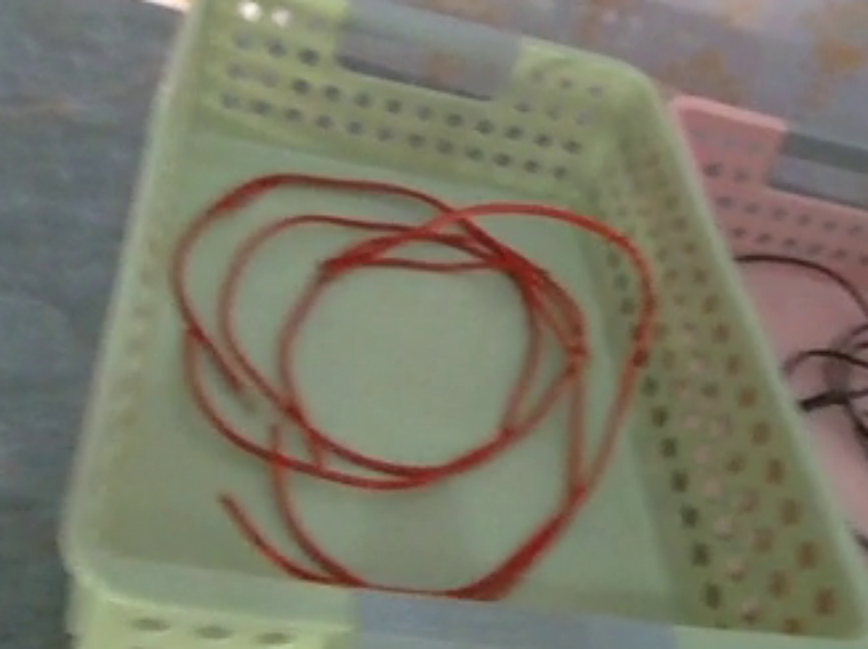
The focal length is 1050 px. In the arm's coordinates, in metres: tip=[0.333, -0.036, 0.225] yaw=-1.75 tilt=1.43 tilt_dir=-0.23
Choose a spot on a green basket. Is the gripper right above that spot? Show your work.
Green basket: pixel (477, 626)
Spot straight below the gripper: below the picture
Offset right in the picture ≈ 0.051 m
Offset up in the picture ≈ 0.078 m
Picture right, in the arm's axes = (cos(yaw), sin(yaw)) = (cos(-1.75), sin(-1.75)) = (-0.178, -0.984)
Picture up, in the arm's axes = (-sin(yaw), cos(yaw)) = (0.984, -0.178)
Move = offset right × picture right + offset up × picture up = 0.051 × (-0.178, -0.984) + 0.078 × (0.984, -0.178) = (0.068, -0.064) m
Target = tip + move = (0.333, -0.036) + (0.068, -0.064) = (0.401, -0.100) m
Length of the move = √(0.068² + (-0.064)²) = 0.093 m
Lined up (within 0.02 m)? 0.093 ≥ 0.02, so no
